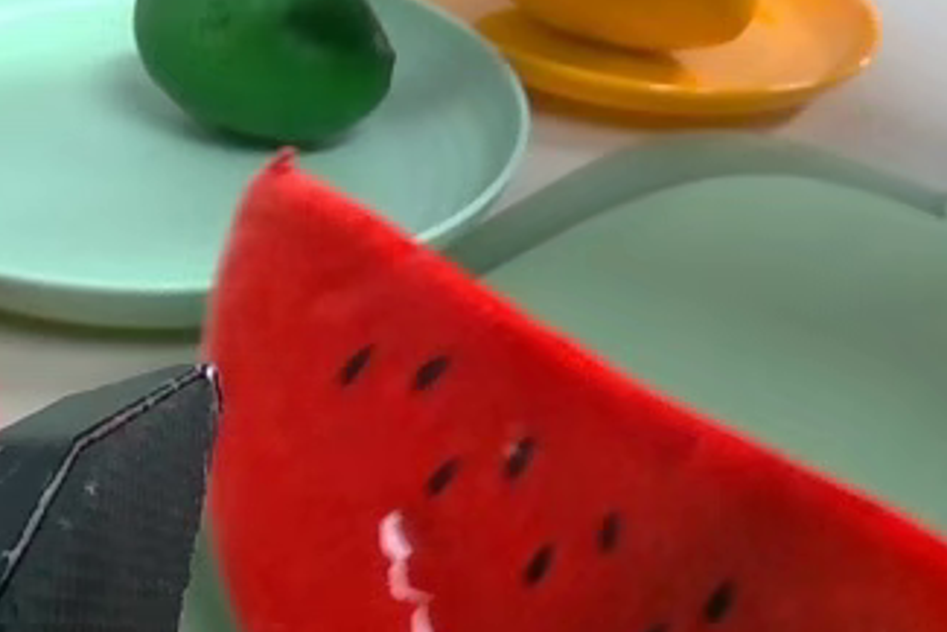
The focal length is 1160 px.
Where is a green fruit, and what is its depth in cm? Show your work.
Position in the image: (272, 50)
Edges: (135, 11), (393, 76)
Size in pixels = sqrt((393 - 135)^2 + (76 - 11)^2) = 266 px
Physical size: about 7.3 cm
Depth = focal length * physical size / size in pixels = 1160 * 7.3 / 266 = 31.8 cm
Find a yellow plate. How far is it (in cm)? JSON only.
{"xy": [811, 36], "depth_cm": 43.0}
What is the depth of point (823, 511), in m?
0.12
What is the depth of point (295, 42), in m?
0.31
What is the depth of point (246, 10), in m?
0.30
